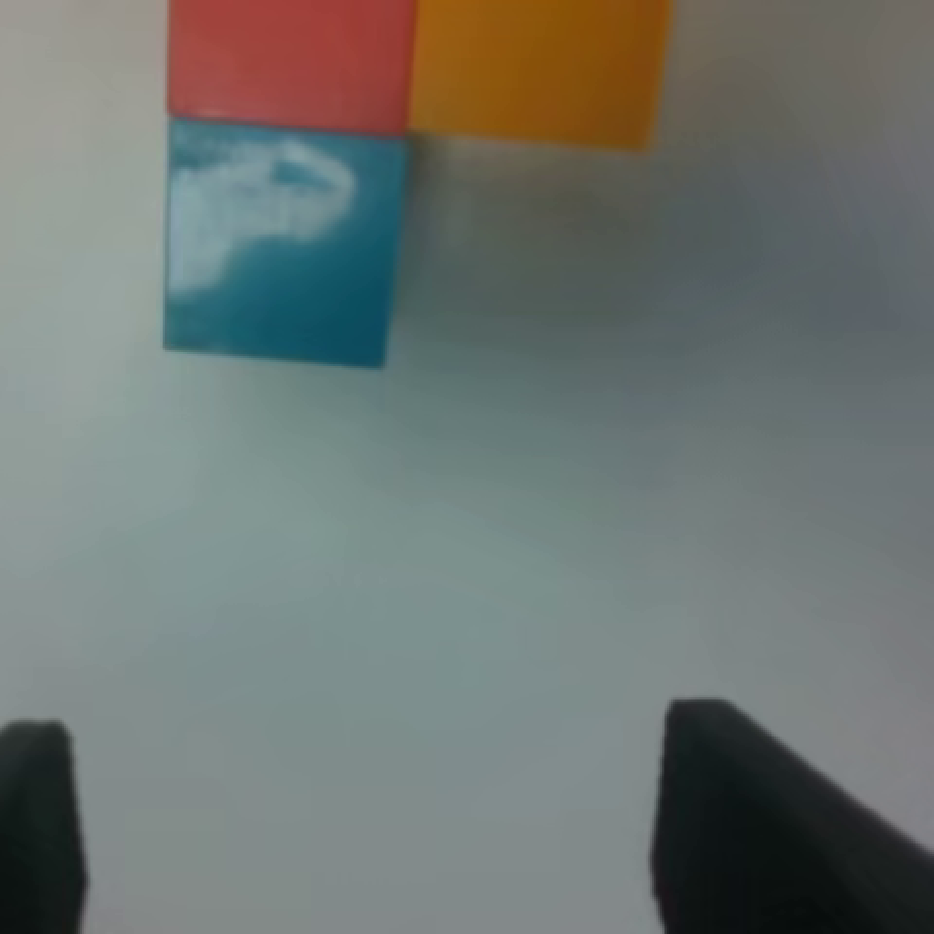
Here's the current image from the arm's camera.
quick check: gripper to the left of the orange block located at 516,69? Yes
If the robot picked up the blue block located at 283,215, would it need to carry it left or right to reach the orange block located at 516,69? Right
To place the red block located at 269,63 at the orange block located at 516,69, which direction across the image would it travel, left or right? Right
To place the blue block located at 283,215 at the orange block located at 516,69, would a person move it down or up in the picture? Up
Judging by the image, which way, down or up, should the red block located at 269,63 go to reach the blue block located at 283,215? Down
